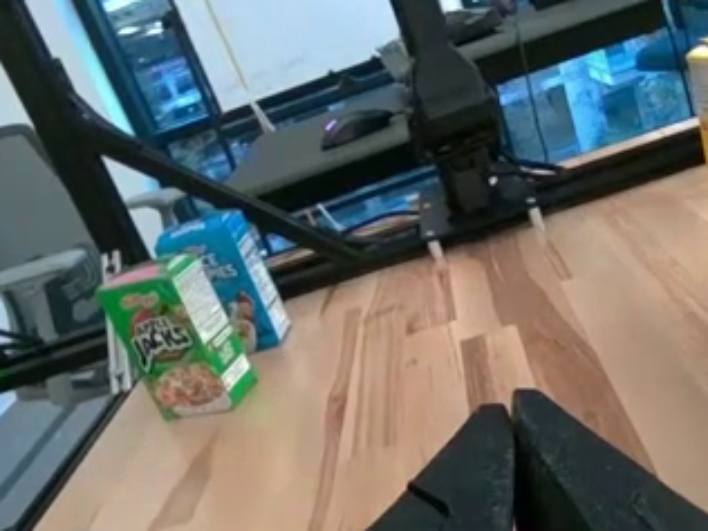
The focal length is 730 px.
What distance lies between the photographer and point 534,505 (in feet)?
0.271

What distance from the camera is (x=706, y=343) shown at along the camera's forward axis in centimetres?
41.6

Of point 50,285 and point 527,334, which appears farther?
point 50,285

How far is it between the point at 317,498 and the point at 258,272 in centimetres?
27.8

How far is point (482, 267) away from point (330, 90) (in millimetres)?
2773

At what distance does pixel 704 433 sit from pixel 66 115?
0.638 m

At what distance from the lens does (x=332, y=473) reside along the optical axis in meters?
0.445

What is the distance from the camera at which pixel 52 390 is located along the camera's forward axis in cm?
88.1

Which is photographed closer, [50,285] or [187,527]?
[187,527]

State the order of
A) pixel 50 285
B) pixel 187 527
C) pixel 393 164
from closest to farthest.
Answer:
pixel 187 527 < pixel 393 164 < pixel 50 285

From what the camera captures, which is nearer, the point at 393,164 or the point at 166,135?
the point at 393,164

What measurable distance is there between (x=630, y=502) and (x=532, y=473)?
17mm

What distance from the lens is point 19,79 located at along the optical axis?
2.383 feet

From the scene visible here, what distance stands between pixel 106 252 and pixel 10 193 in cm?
141.3

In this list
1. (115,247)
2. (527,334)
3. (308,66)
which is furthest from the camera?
(308,66)

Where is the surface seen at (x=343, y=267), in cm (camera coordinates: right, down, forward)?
(-0.7, 0.3, 77.6)

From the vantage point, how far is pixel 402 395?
0.501 metres

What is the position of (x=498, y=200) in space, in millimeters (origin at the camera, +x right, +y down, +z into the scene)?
(152, -67, 748)

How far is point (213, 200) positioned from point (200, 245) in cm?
12.6

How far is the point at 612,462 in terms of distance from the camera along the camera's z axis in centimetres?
7.5

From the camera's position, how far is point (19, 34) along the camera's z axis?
2.342 feet

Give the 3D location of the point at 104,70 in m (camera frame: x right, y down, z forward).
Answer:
(-1.202, -0.950, 3.771)

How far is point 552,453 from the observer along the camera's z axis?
0.259 ft
